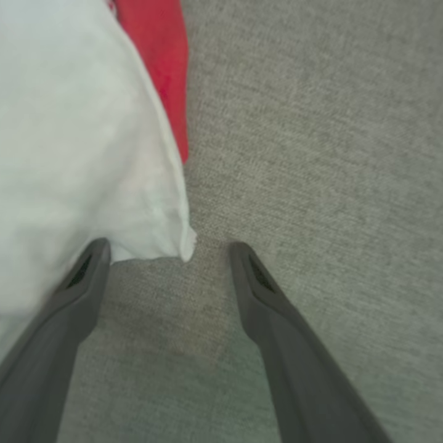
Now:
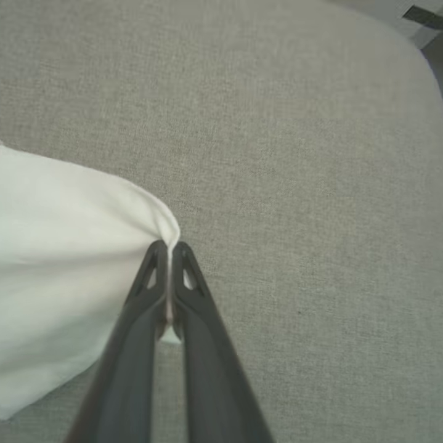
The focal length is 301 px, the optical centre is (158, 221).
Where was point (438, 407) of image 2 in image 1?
out of view
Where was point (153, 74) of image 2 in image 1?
out of view
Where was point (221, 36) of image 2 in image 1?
out of view
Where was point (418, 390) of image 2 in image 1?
out of view
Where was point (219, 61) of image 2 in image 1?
out of view
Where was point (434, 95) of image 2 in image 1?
out of view
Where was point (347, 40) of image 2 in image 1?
out of view
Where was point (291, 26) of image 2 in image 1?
out of view
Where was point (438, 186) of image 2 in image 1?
out of view
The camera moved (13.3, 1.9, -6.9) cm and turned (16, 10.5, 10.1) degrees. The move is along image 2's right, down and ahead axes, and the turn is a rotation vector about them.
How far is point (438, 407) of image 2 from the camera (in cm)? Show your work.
Match in image 1: out of view, so can't triangulate
Estimated depth ≈ 18.7 cm
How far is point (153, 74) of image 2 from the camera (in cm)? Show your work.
Match in image 1: out of view, so can't triangulate
Estimated depth ≈ 21.5 cm
